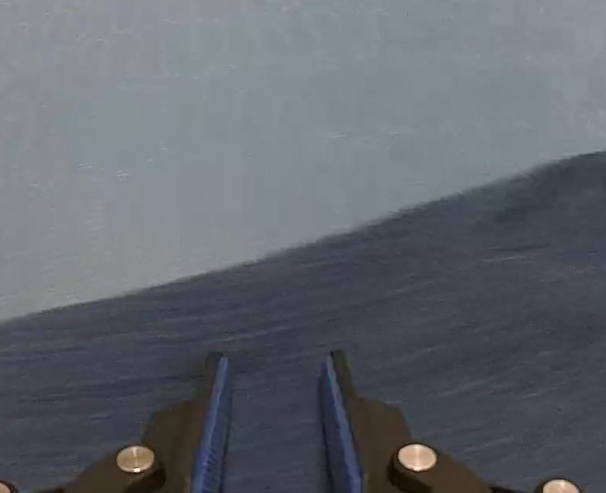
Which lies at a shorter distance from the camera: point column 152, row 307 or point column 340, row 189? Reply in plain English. The closer one is point column 152, row 307.
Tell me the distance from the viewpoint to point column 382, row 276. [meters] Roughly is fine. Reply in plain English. Roughly 0.17 meters from the viewpoint.
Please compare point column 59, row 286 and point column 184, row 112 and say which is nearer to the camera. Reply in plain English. Point column 59, row 286, by the look of it.
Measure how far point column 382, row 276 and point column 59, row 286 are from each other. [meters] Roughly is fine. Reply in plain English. Around 0.12 meters, point to point.
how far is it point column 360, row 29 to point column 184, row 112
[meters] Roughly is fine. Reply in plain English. 0.15 meters
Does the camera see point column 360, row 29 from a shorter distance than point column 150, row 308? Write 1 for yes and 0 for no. 0
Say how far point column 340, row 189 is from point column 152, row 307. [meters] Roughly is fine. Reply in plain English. Just about 0.09 meters.
